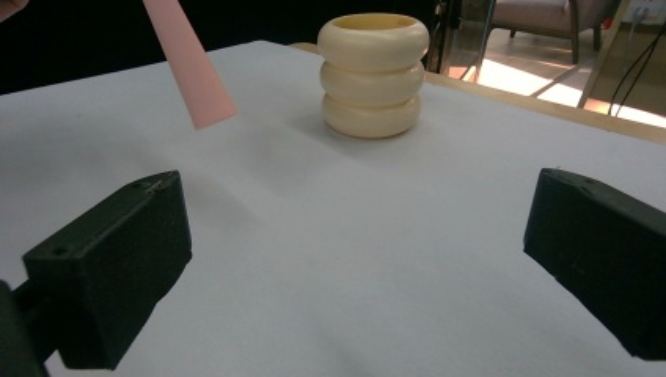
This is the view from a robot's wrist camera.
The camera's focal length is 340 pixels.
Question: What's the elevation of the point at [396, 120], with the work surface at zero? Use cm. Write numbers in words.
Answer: Two centimetres

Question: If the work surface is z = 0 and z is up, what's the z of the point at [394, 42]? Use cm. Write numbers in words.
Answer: Nine centimetres

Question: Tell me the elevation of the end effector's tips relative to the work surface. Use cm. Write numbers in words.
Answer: Nine centimetres

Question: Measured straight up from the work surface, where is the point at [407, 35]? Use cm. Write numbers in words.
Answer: Ten centimetres

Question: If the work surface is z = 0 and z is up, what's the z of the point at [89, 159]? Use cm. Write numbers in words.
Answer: Zero centimetres

